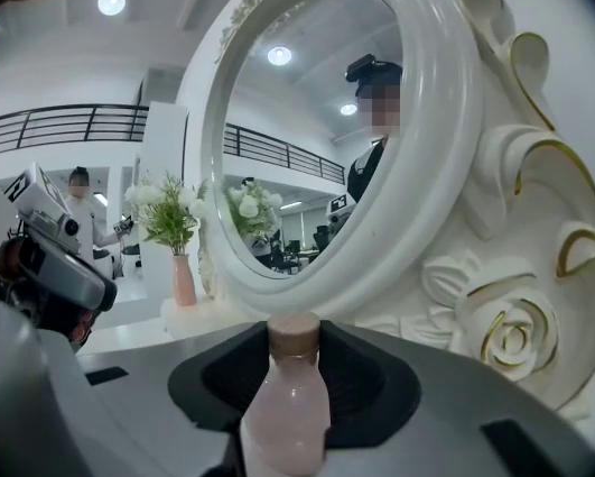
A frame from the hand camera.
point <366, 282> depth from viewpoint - 10 centimetres
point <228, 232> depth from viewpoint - 35 centimetres
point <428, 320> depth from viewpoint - 8 centimetres
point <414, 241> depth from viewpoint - 8 centimetres
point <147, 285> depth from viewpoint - 71 centimetres
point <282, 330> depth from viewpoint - 9 centimetres
